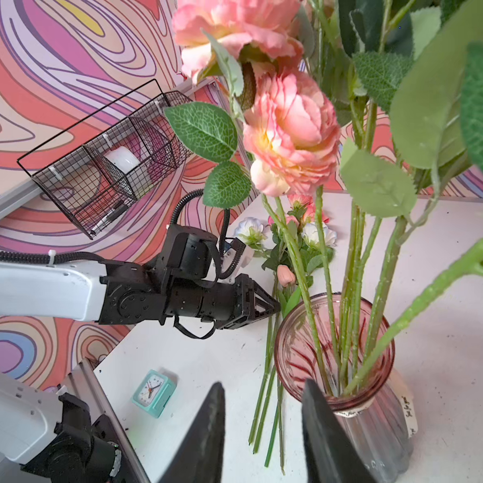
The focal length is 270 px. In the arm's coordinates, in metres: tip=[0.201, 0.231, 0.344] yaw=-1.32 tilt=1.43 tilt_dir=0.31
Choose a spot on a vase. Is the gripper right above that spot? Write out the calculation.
Vase: pixel (385, 455)
Spot straight below the gripper: below the picture
Offset right in the picture ~ 0.035 m
Offset up in the picture ~ 0.051 m
Picture right, in the arm's axes = (cos(yaw), sin(yaw)) = (cos(-1.32), sin(-1.32)) = (0.248, -0.969)
Picture up, in the arm's axes = (-sin(yaw), cos(yaw)) = (0.969, 0.248)
Move = offset right * picture right + offset up * picture up = 0.035 * (0.248, -0.969) + 0.051 * (0.969, 0.248) = (0.058, -0.021) m
Target = tip + move = (0.201, 0.231) + (0.058, -0.021) = (0.259, 0.210) m
Distance to move = sqrt(0.058**2 + (-0.021)**2) = 0.062 m
Lined up (within 0.02 m)? 0.062 >= 0.02, so no
